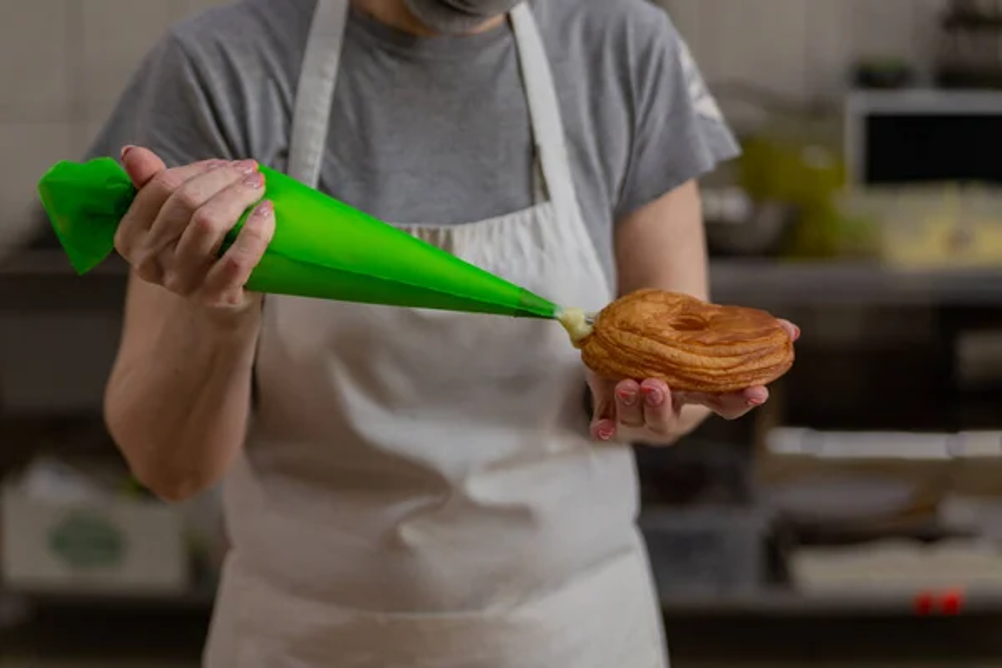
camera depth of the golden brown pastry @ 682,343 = 1.424 metres
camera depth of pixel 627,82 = 1.627 metres
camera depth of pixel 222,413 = 1.542 metres
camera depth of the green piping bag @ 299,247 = 1.335 metres
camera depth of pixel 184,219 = 1.284 metres
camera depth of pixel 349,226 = 1.360 metres
